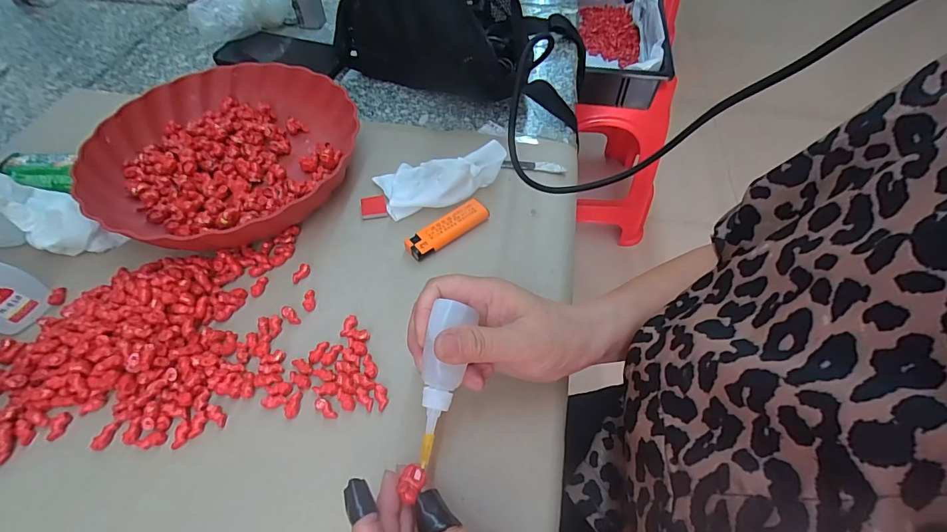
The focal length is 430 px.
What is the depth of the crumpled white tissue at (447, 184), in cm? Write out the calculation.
Endpoints: (380, 189), (507, 153)
Physical size: about 12.6 cm
Apparent size = sqrt((507 - 380)^2 + (189 - 153)^2) = 132 px
Distance from the camera = focal length * physical size / apparent size = 430 * 12.6 / 132 = 41.0 cm
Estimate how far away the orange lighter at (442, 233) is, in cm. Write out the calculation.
Endpoints: (409, 254), (485, 206)
Physical size: about 8.0 cm
Apparent size = sqrt((485 - 409)^2 + (254 - 206)^2) = 90 px
Distance from the camera = focal length * physical size / apparent size = 430 * 8.0 / 90 = 38.2 cm
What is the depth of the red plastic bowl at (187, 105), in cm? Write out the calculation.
Endpoints: (72, 196), (359, 120)
Physical size: about 29.8 cm
Apparent size = sqrt((359 - 72)^2 + (196 - 120)^2) = 297 px
Distance from the camera = focal length * physical size / apparent size = 430 * 29.8 / 297 = 43.1 cm
